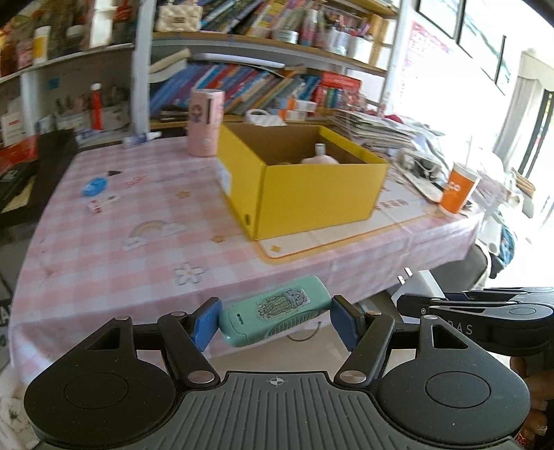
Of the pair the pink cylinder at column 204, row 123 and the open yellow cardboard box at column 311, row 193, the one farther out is the pink cylinder.
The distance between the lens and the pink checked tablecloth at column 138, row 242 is 33.0 centimeters.
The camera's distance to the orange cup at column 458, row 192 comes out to 52.7 centimeters.
